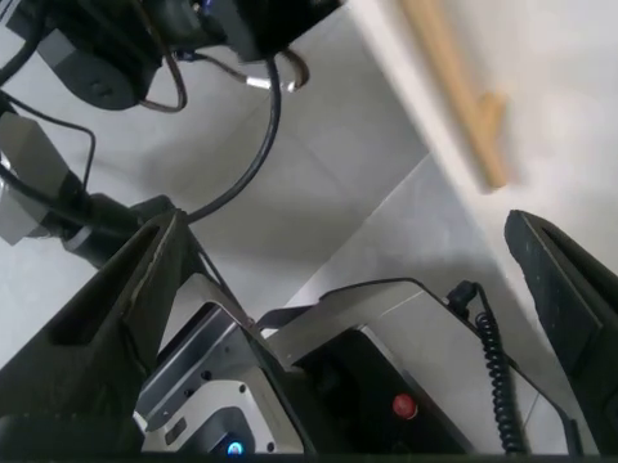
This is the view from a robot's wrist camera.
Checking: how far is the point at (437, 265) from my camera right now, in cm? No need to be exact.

83 centimeters, roughly.

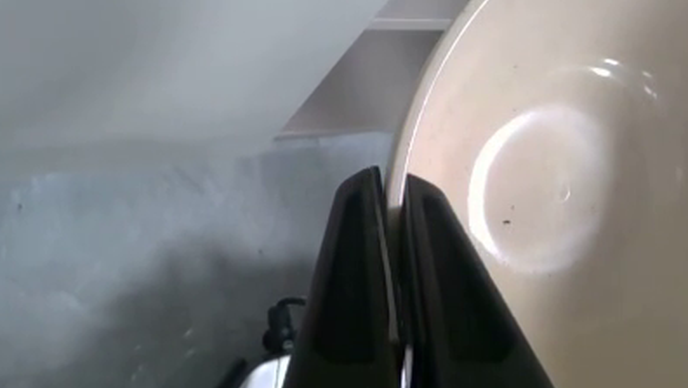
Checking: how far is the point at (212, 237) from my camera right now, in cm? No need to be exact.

79 centimeters, roughly.

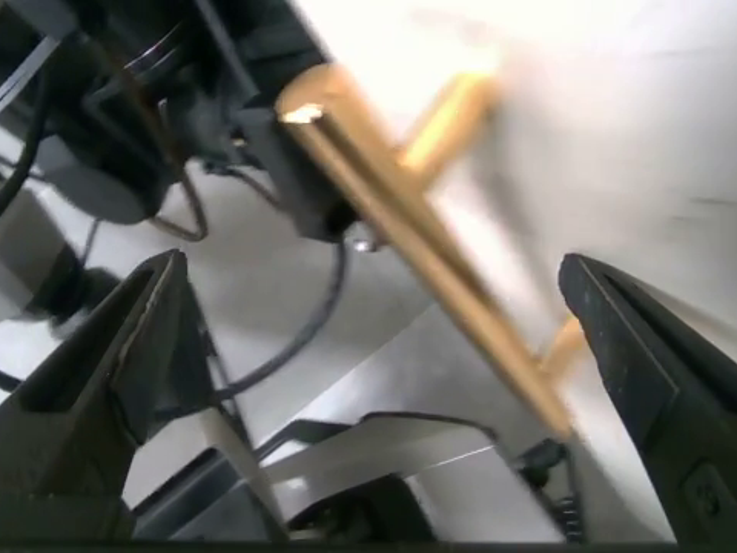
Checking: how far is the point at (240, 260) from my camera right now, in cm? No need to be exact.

77 centimeters, roughly.

